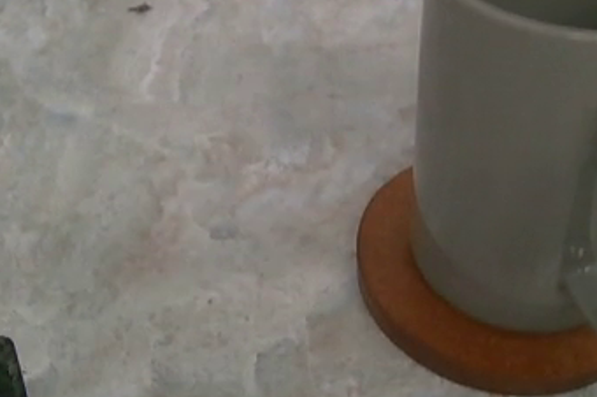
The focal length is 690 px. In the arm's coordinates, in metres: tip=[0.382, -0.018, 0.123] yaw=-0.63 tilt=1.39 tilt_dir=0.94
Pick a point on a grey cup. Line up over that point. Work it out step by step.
Grey cup: at (559, 115)
Spot straight below the gripper: below the image
Offset right in the image ≈ 0.050 m
Offset up in the image ≈ 0.079 m
Image right, in the arm's axes = (cos(yaw), sin(yaw)) = (cos(-0.63), sin(-0.63)) = (0.808, -0.589)
Image up, in the arm's axes = (-sin(yaw), cos(yaw)) = (0.589, 0.808)
Move = offset right × image right + offset up × image up = 0.050 × (0.808, -0.589) + 0.079 × (0.589, 0.808) = (0.087, 0.034) m
Goal = tip + move = (0.382, -0.018) + (0.087, 0.034) = (0.469, 0.016) m
Length of the move = √(0.087² + 0.034²) = 0.093 m
Lined up to begin with (within 0.02 m)? 0.093 ≥ 0.02, so no
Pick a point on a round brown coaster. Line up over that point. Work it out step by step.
Round brown coaster: at (489, 329)
Spot straight below the gripper: below the image
Offset right in the image ≈ 0.045 m
Offset up in the image ≈ 0.084 m
Image right, in the arm's axes = (cos(yaw), sin(yaw)) = (cos(-0.63), sin(-0.63)) = (0.808, -0.589)
Image up, in the arm's axes = (-sin(yaw), cos(yaw)) = (0.589, 0.808)
Move = offset right × image right + offset up × image up = 0.045 × (0.808, -0.589) + 0.084 × (0.589, 0.808) = (0.086, 0.041) m
Goal = tip + move = (0.382, -0.018) + (0.086, 0.041) = (0.468, 0.023) m
Length of the move = √(0.086² + 0.041²) = 0.095 m
Lined up to begin with (within 0.02 m)? 0.095 ≥ 0.02, so no
